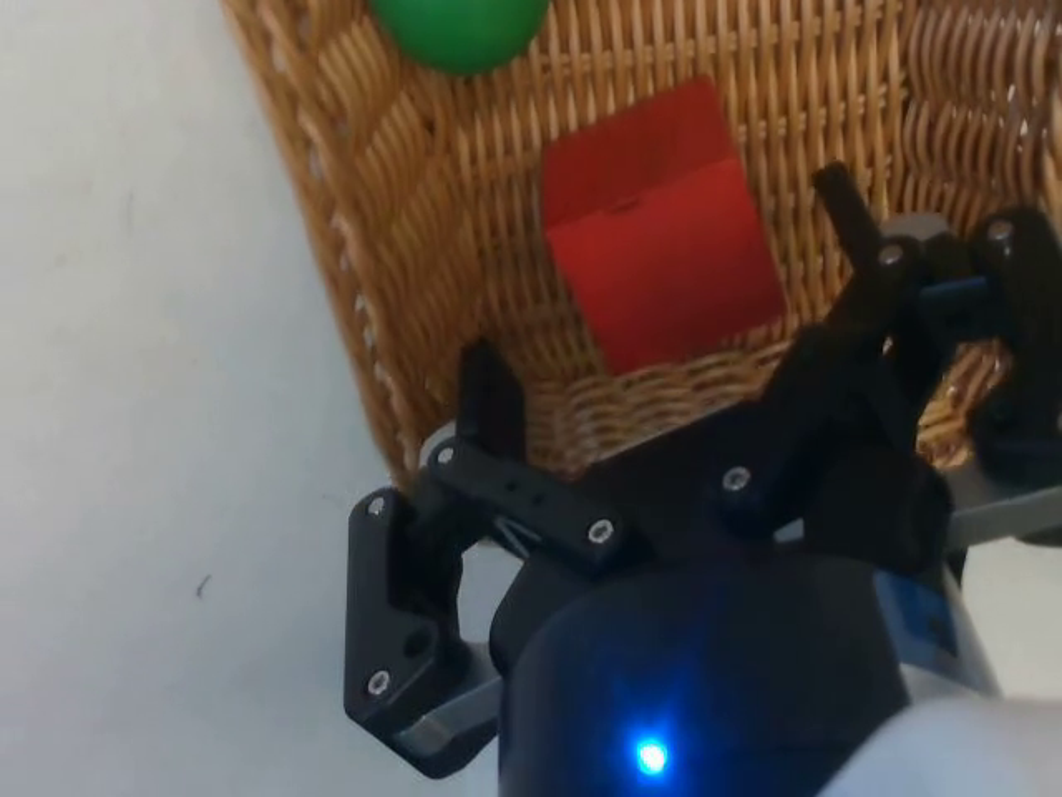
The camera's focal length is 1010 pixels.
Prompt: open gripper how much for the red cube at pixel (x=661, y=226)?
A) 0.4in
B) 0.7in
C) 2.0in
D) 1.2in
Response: C)

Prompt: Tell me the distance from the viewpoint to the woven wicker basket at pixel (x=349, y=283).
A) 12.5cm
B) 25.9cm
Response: B)

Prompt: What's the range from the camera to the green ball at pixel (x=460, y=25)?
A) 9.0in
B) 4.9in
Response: A)

